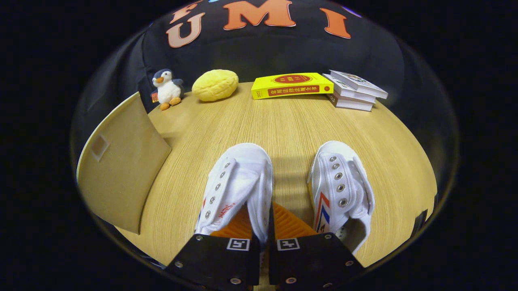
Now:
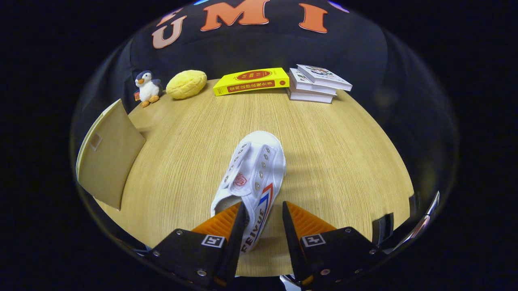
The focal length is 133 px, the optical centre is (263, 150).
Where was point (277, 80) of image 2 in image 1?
[322, 85]
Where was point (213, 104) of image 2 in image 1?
[254, 108]
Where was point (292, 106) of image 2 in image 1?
[340, 114]
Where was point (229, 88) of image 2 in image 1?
[270, 91]
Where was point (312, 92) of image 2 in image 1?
[355, 99]
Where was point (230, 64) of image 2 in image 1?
[258, 67]
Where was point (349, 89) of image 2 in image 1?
[385, 97]
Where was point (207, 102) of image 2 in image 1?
[246, 106]
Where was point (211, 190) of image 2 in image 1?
hidden
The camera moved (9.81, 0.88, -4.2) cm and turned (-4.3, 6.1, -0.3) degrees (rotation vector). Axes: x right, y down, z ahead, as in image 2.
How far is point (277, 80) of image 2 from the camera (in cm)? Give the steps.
Same point in image 1: (322, 85)
Lens distortion: too large to triangulate
Depth by eye ~ 36.7 cm
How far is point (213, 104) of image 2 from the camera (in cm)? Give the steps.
Same point in image 1: (254, 108)
Lens distortion: too large to triangulate
Depth by eye ~ 37.6 cm
